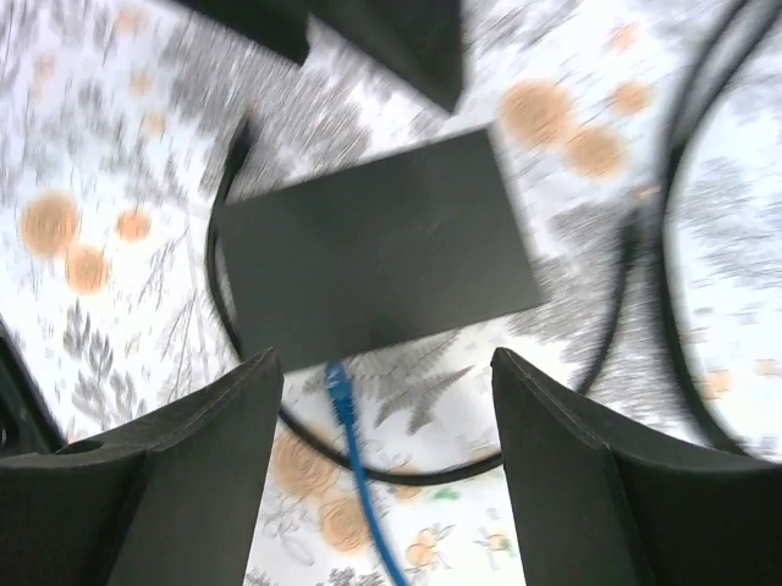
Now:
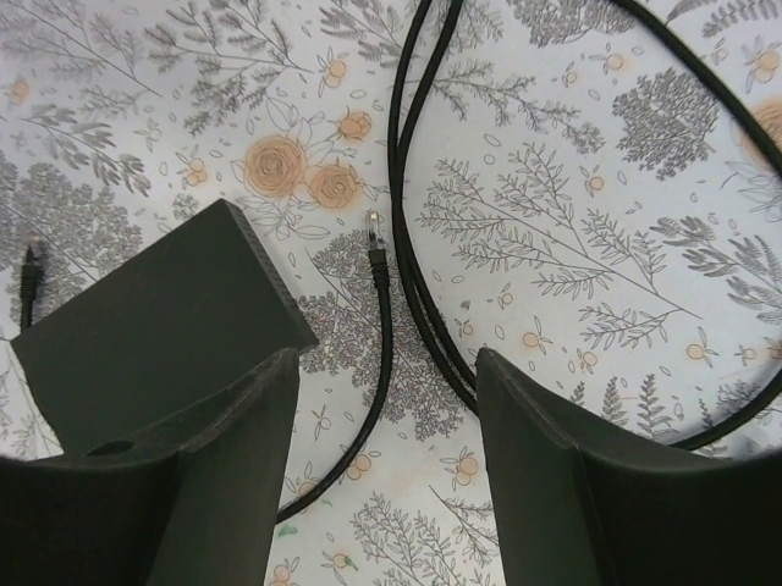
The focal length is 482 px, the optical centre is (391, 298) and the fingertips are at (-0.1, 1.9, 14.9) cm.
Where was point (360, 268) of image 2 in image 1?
[604, 241]
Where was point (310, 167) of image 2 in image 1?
[573, 125]
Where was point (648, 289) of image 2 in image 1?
out of view
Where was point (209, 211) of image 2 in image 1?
[469, 138]
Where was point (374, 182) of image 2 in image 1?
[642, 158]
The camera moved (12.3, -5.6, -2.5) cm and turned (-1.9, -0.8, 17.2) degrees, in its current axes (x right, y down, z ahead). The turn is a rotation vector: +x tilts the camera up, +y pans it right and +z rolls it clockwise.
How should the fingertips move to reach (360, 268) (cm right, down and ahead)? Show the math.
In image 1: (604, 241)
Lens distortion: small
With the camera's turn undone = (604, 241) rotated by (1.9, 0.8, -17.2) degrees = (584, 162)
Parallax in x = 584 - 360 = 224 px
Pixels from centre = 584 - 391 = 193 px
Depth = (focal length * move right - pixels from centre * move ahead) / parallax = (482 * 12.3 - 193 * (-2.5)) / 224 = (5928.6 - (-482.5)) / 224 = 6411.1 / 224 = 28.6 cm
Right of the camera = (x - centre x) * depth / focal length = (360 - 391) * 28.6 / 482 = -1.8 cm
Down from the camera = (y - centre y) * depth / focal length = (268 - 298) * 28.6 / 482 = -1.8 cm
From the fingertips = (right, down, depth) - fingertips = (-1.8, -1.8, 28.6) - (-0.1, 1.9, 14.9) = (-1.7, -3.7, 13.7) cm
Would the fingertips close on that exact spot? no
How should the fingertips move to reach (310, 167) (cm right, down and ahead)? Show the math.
In image 1: (573, 125)
Lens distortion: small
With the camera's turn undone = (573, 125) rotated by (1.9, 0.8, -17.2) degrees = (520, 58)
Parallax in x = 520 - 310 = 210 px
Pixels from centre = 520 - 391 = 129 px
Depth = (focal length * move right - pixels from centre * move ahead) / parallax = (482 * 12.3 - 129 * (-2.5)) / 210 = (5928.6 - (-322.5)) / 210 = 6251.1 / 210 = 29.8 cm
Right of the camera = (x - centre x) * depth / focal length = (310 - 391) * 29.8 / 482 = -5.0 cm
Down from the camera = (y - centre y) * depth / focal length = (167 - 298) * 29.8 / 482 = -8.1 cm
From the fingertips = (right, down, depth) - fingertips = (-5.0, -8.1, 29.8) - (-0.1, 1.9, 14.9) = (-4.9, -10.0, 14.9) cm
Would the fingertips close on that exact spot? no
